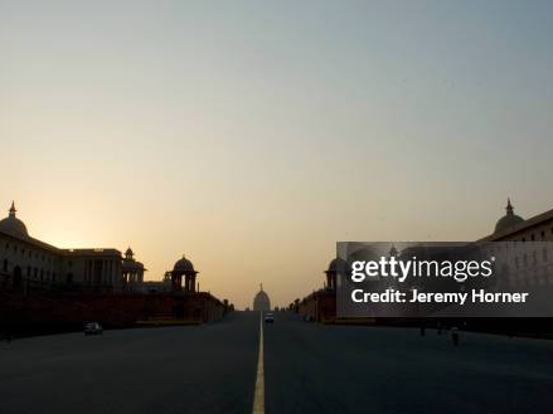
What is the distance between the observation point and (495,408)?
10.6 m

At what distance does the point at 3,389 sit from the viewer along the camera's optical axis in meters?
13.1

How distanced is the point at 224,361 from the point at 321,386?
807 centimetres

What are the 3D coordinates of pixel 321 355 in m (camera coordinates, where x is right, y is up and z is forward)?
(1.87, -6.16, 25.14)

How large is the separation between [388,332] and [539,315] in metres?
22.5

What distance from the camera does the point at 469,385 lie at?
14.3 metres

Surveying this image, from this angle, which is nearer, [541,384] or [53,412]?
[53,412]

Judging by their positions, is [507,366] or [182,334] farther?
[182,334]

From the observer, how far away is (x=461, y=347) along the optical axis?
32.6m

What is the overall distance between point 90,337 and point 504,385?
122 feet

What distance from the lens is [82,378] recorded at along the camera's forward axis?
15.6 meters

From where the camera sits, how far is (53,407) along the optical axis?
10.5 metres

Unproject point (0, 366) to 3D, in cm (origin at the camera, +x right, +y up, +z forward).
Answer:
(-886, -514, 1932)

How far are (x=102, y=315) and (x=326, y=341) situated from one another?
135 feet

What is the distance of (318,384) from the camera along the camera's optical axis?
1442 cm

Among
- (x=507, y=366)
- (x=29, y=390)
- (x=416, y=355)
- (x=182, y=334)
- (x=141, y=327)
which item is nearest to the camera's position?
(x=29, y=390)

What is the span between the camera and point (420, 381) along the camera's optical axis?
49.6 feet

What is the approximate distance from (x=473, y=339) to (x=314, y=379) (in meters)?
32.7

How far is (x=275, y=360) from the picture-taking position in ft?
72.8

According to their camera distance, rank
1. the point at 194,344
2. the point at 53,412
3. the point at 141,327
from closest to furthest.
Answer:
the point at 53,412, the point at 194,344, the point at 141,327

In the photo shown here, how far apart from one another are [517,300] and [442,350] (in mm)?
53645

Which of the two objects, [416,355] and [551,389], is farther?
[416,355]

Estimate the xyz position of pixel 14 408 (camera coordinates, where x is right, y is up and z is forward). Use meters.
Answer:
(-4.48, -3.44, 10.30)
